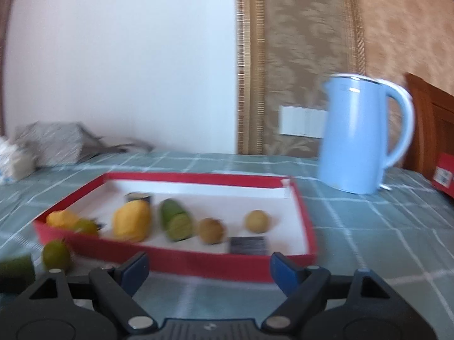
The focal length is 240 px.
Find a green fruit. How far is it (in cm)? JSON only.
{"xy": [175, 220], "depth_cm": 25.3}
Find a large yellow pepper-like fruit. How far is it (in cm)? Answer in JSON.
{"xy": [132, 220], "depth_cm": 25.1}
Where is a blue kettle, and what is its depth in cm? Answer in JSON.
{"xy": [355, 159], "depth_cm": 38.7}
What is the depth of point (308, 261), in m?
0.177
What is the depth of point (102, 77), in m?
0.775
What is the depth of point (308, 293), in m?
0.070
